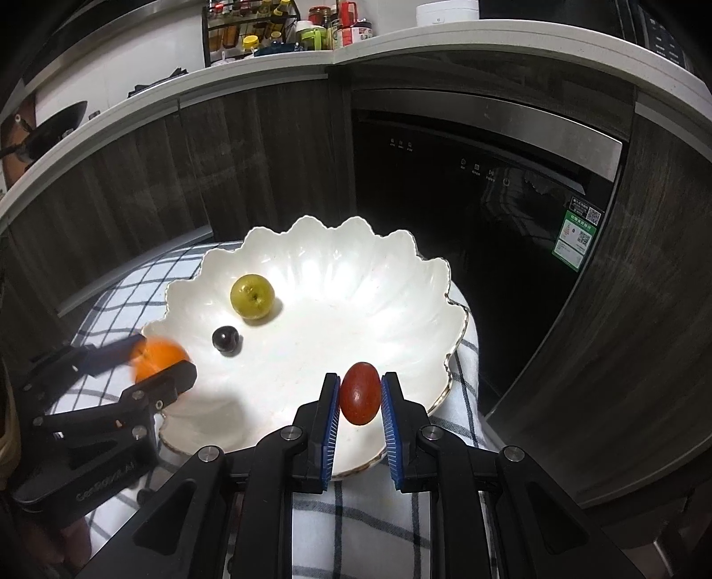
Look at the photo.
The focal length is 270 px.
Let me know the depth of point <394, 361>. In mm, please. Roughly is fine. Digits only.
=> 236
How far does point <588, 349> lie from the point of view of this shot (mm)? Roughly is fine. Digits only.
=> 273
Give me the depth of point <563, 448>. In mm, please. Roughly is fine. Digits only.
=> 341
